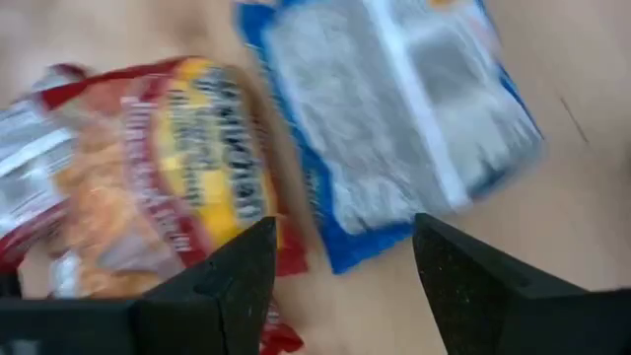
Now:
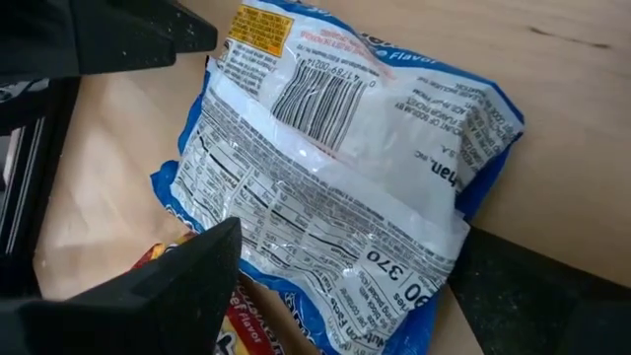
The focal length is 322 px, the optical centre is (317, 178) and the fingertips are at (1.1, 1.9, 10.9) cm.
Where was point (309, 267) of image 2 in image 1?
[346, 160]
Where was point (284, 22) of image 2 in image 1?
out of view
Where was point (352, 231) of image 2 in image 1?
[401, 159]
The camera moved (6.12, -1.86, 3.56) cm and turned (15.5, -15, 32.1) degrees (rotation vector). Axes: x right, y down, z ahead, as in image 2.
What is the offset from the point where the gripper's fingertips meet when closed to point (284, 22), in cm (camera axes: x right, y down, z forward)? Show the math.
In image 1: out of view, so can't triangulate
Depth by eye: about 10.5 cm
Right of the camera = (x - centre x) * depth / focal length = (284 - 317) * 10.5 / 322 = -1.1 cm
Down from the camera = (y - centre y) * depth / focal length = (22 - 178) * 10.5 / 322 = -5.1 cm
From the fingertips = (right, down, depth) - fingertips = (-1.1, -5.1, 10.5) - (1.1, 1.9, 10.9) = (-2.2, -7.0, -0.4) cm
Between the fingers? no
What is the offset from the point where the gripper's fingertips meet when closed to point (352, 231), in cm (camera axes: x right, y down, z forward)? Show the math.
In image 1: (401, 159)
Lens distortion: small
Corrected for the turn = (401, 159) rotated by (-15.5, 15, -32.1) degrees = (494, 174)
Parallax in x = 494 - 352 = 142 px
Pixels from centre = 494 - 317 = 177 px
Depth = (focal length * move right - pixels from centre * move ahead) / parallax = (322 * 6.12 - 177 * 3.56) / 142 = (1970.64 - 630.12) / 142 = 1340.52 / 142 = 9.4 cm
Right of the camera = (x - centre x) * depth / focal length = (352 - 317) * 9.4 / 322 = 1.0 cm
Down from the camera = (y - centre y) * depth / focal length = (231 - 178) * 9.4 / 322 = 1.5 cm
From the fingertips = (right, down, depth) - fingertips = (1.0, 1.5, 9.4) - (1.1, 1.9, 10.9) = (-0.1, -0.4, -1.5) cm
Between the fingers? yes
